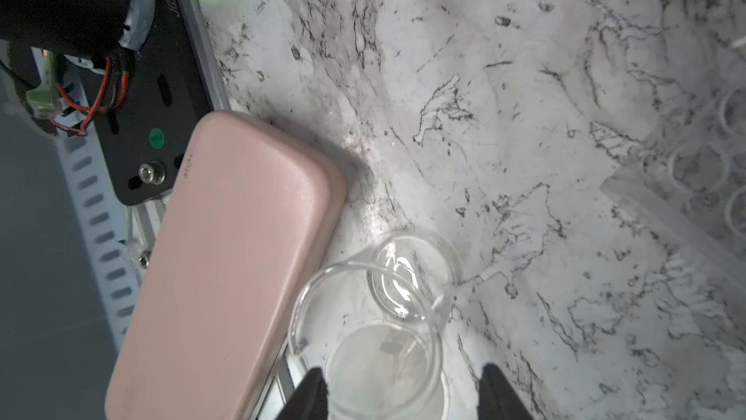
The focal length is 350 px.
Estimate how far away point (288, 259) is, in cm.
14.3
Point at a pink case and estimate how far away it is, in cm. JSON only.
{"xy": [257, 198], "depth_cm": 14.4}
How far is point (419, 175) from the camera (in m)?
0.16
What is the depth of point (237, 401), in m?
0.15
